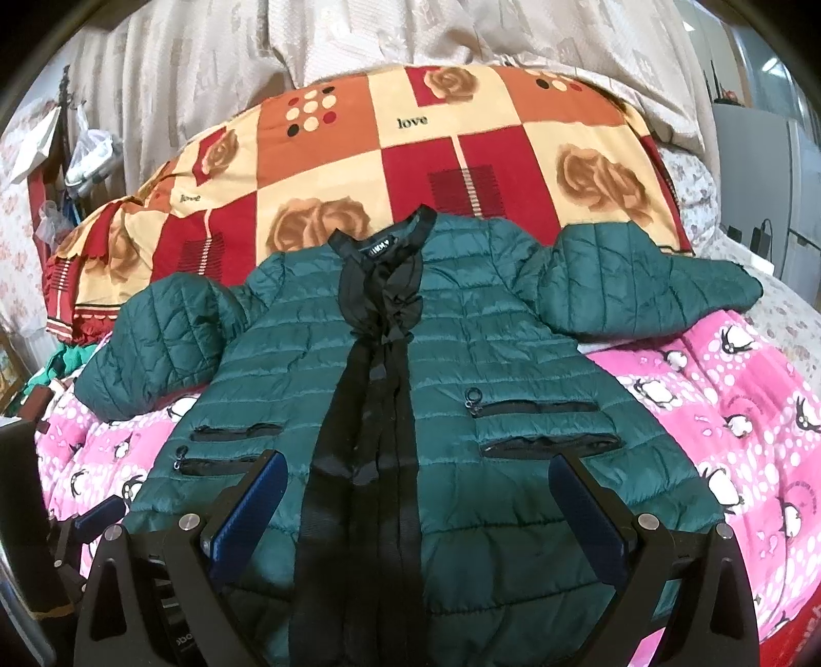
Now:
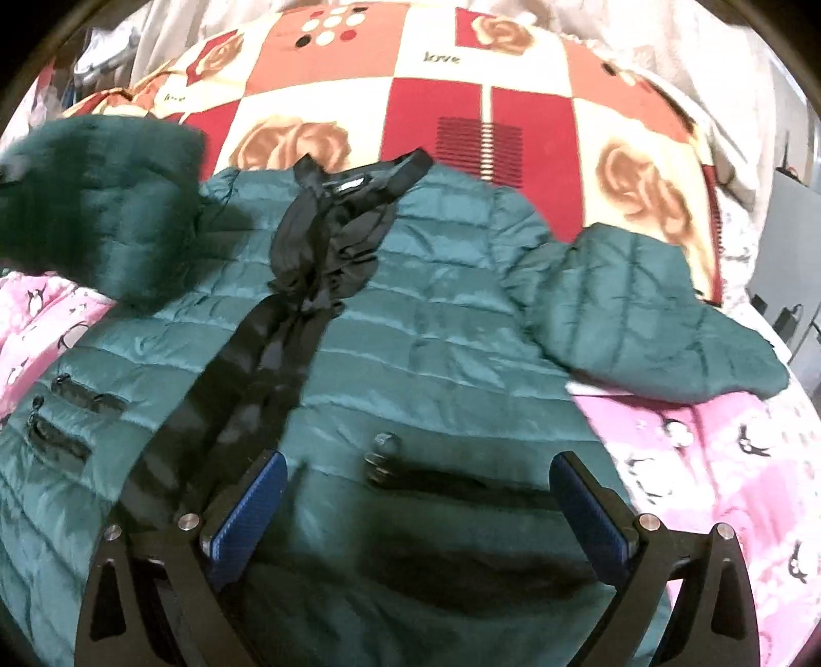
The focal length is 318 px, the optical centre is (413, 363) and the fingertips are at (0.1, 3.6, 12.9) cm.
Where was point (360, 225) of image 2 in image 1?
[400, 276]
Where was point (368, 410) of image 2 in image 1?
[456, 383]
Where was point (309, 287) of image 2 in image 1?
[382, 328]
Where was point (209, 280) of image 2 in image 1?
[301, 340]
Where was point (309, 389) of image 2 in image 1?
[413, 381]
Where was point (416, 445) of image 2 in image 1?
[491, 393]
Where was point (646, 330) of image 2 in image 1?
[620, 292]
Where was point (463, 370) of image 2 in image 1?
[503, 355]
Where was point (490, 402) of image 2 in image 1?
[526, 368]
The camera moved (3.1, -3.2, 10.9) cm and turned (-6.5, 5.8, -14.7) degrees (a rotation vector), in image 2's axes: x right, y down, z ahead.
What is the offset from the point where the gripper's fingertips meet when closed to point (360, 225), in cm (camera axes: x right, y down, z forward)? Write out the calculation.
In image 1: (400, 276)
Lens distortion: too large to triangulate
Depth: about 30.5 cm
Right of the camera: about -5.5 cm
Down from the camera: about -14.4 cm
From the fingertips = (right, down, depth) - fingertips = (-5.5, -14.4, 30.5) - (0.1, 3.6, 12.9) = (-5.6, -18.0, 17.6) cm
Would closing now pinch that exact spot? no
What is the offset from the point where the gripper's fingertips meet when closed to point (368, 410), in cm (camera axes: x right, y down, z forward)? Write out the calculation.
In image 1: (456, 383)
Lens distortion: small
Without the rotation = (456, 383) rotated by (6.5, -5.8, 14.7) degrees = (422, 353)
Parallax in y = 353 - 410 = -57 px
Pixels from centre = 353 - 363 = -10 px
Depth = (focal length * move down - pixels from centre * move ahead) / parallax = (318 * (-3.2) - (-10) * 10.9) / (-57) = (-1017.6 - (-109)) / (-57) = -908.6 / (-57) = 15.9 cm
Right of the camera = (x - centre x) * depth / focal length = (368 - 413) * 15.9 / 318 = -2.2 cm
Down from the camera = (y - centre y) * depth / focal length = (410 - 363) * 15.9 / 318 = 2.4 cm
From the fingertips = (right, down, depth) - fingertips = (-2.2, 2.4, 15.9) - (0.1, 3.6, 12.9) = (-2.3, -1.2, 3.0) cm
Would closing now pinch that exact spot? no
